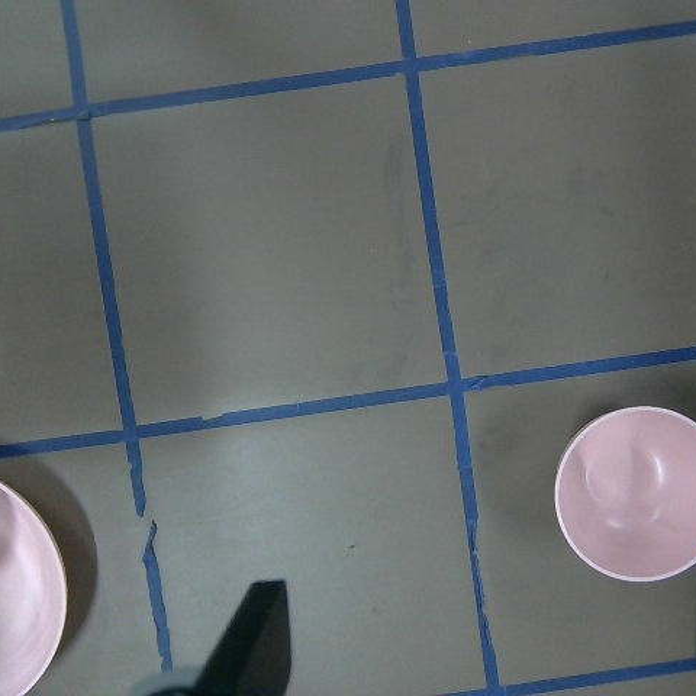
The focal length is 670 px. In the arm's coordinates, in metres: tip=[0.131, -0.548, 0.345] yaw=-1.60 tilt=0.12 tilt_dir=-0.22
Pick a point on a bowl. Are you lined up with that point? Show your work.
Bowl: pixel (644, 477)
Where the gripper would land: (450, 434)
Gap right in the picture ≈ 0.144 m
Gap up in the picture ≈ -0.036 m
Picture right, in the arm's axes = (cos(yaw), sin(yaw)) = (cos(-1.60), sin(-1.60)) = (-0.029, -1.000)
Picture up, in the arm's axes = (-sin(yaw), cos(yaw)) = (1.000, -0.029)
Move = gap right × picture right + gap up × picture up = 0.144 × (-0.029, -1.000) + (-0.036) × (1.000, -0.029) = (-0.040, -0.143) m
Target = tip + move = (0.131, -0.548) + (-0.040, -0.143) = (0.091, -0.691) m
Length of the move = √((-0.040)² + (-0.143)²) = 0.148 m
Lined up (within 0.02 m)? 0.148 ≥ 0.02, so no
